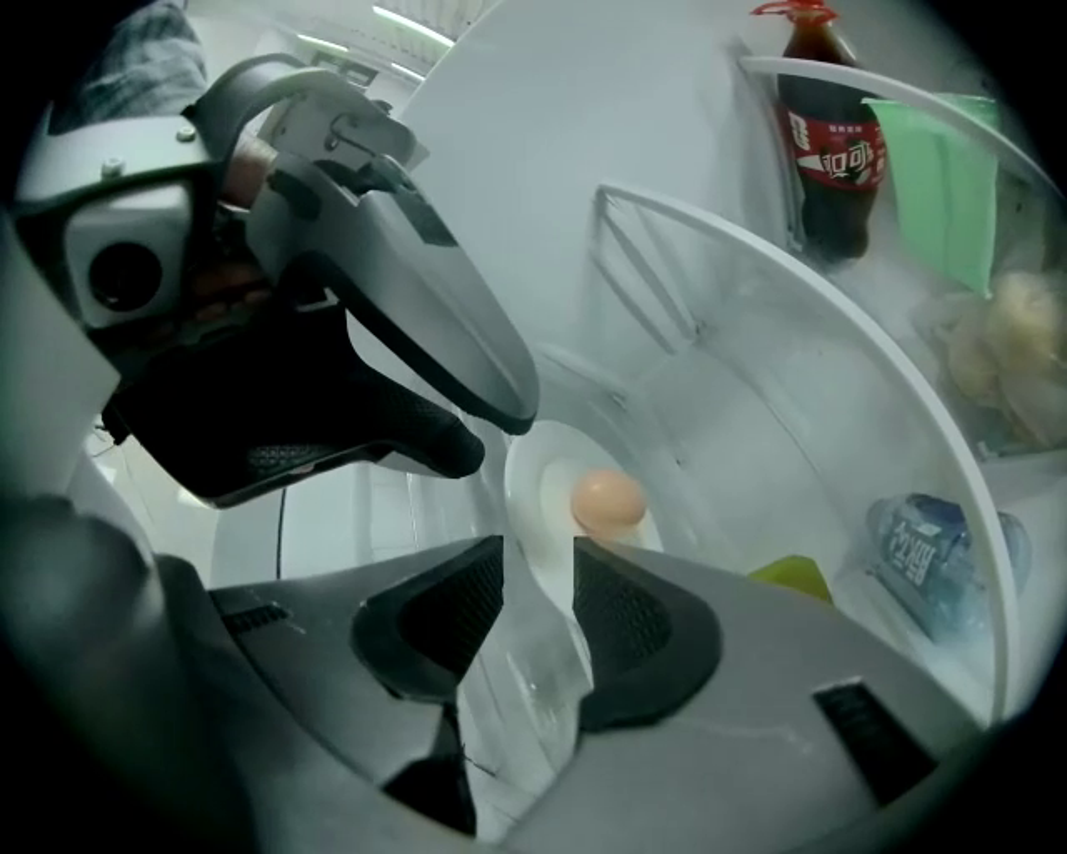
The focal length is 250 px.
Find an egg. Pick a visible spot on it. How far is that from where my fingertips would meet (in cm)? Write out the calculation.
Where the fingertips would meet: at (518, 542), depth ≈ 10.7 cm
Egg: at (607, 499), depth ≈ 13.8 cm
Ahead = object depth − fingertip depth = 13.8 − 10.7 = 3.1 cm
Right of the fingertips ≈ 4.9 cm
Down from the fingertips ≈ -1.0 cm
Distance = √(ahead² + right² + down²) = √(3.1² + 4.9² + (-1.0)²) = 5.9 cm
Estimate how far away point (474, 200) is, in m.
0.14
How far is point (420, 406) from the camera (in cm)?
11.0
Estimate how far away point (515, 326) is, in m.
0.24
